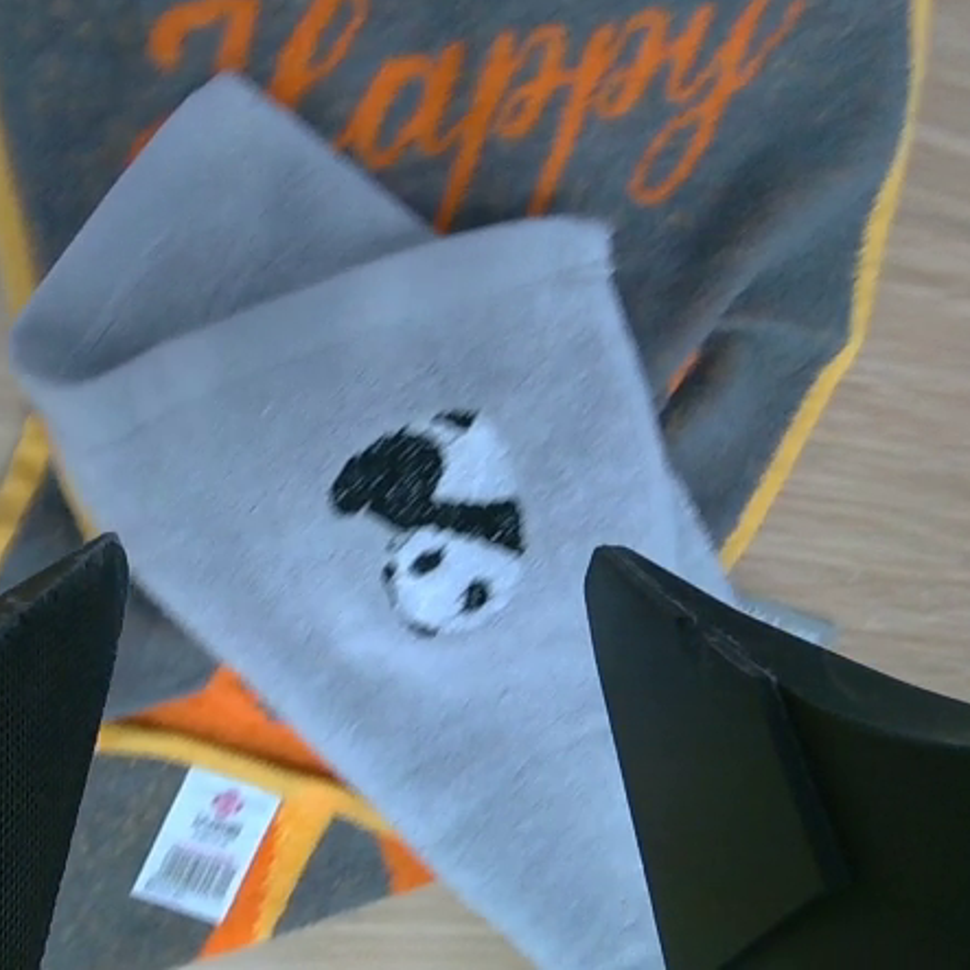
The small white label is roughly 1.2 inches across.
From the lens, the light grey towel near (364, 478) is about 8.7 inches away.
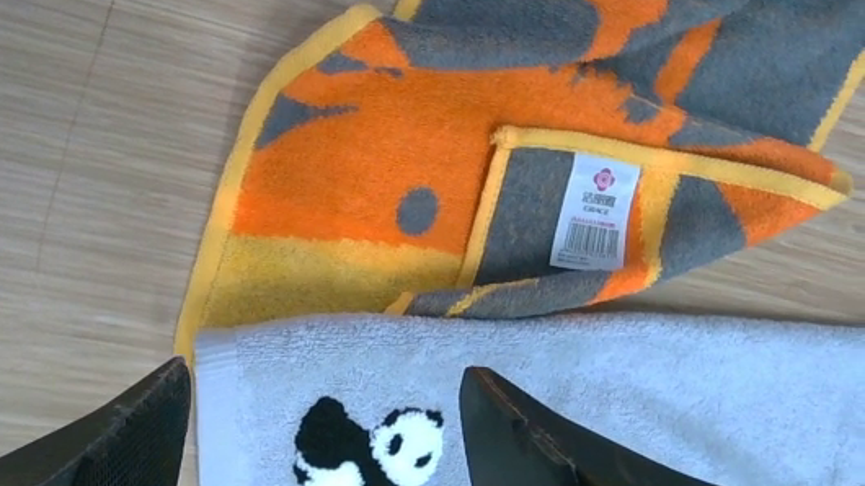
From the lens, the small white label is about 10.7 inches away.
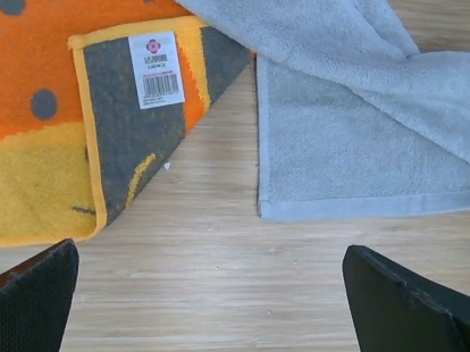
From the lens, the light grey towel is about 12.8 inches away.
